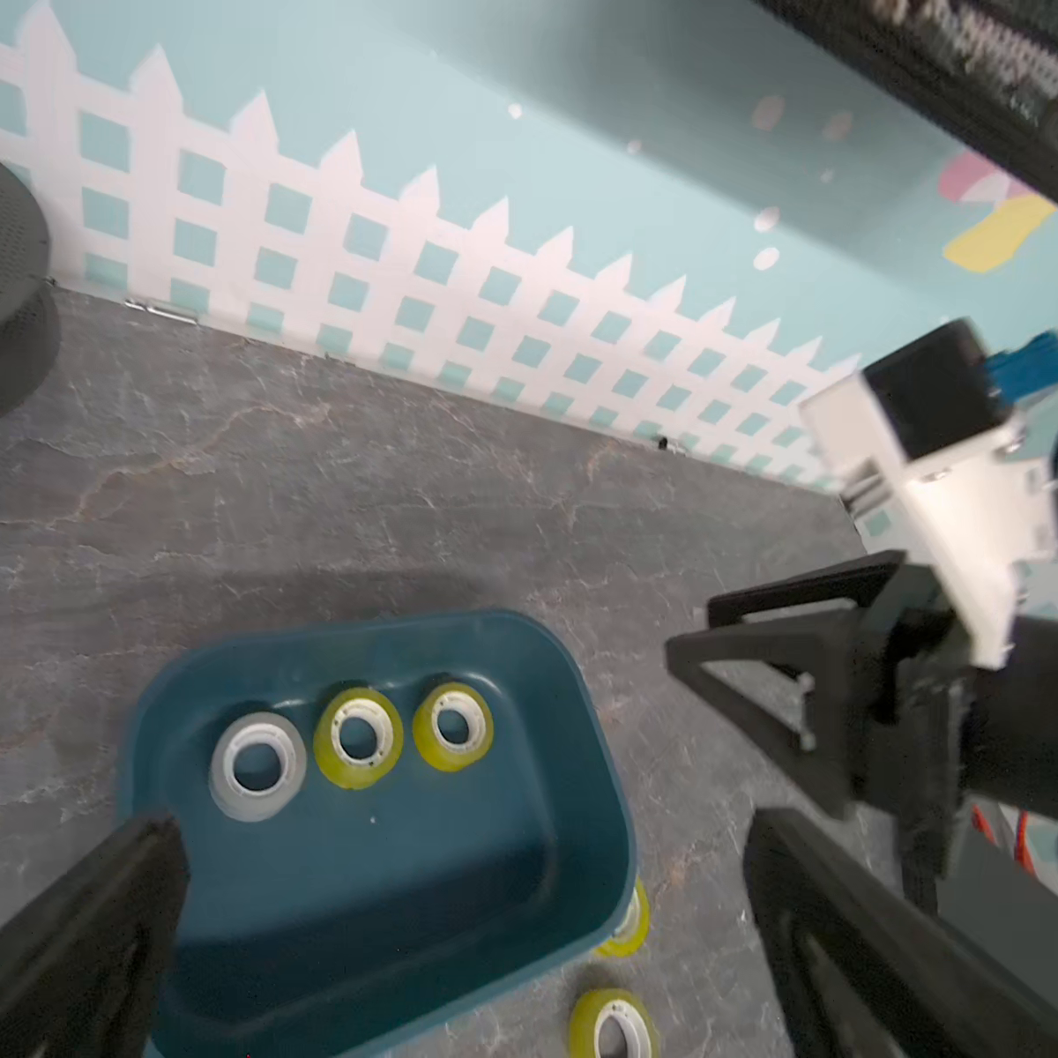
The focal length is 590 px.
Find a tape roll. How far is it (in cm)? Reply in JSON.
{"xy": [457, 699], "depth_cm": 37.2}
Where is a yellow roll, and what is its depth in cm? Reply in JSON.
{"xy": [609, 1004], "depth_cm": 31.6}
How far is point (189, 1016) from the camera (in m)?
0.252
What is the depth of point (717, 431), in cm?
68.7
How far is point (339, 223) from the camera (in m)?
0.453
